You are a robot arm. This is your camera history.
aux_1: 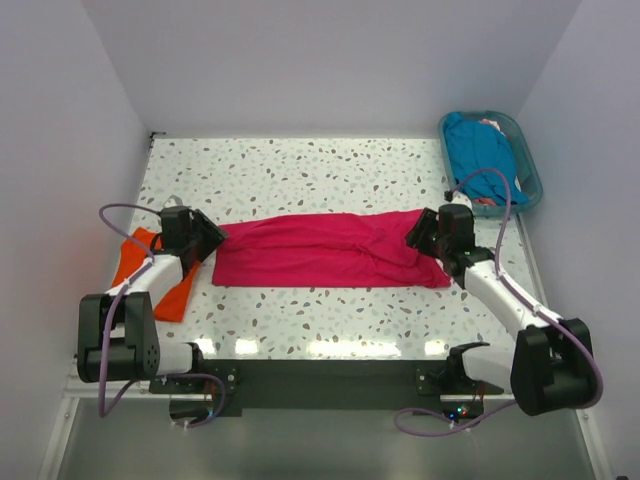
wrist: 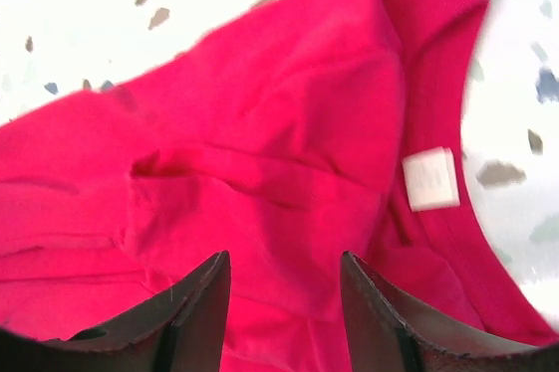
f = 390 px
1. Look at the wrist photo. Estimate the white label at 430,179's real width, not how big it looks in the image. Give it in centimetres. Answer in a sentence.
My estimate is 2.5 cm.
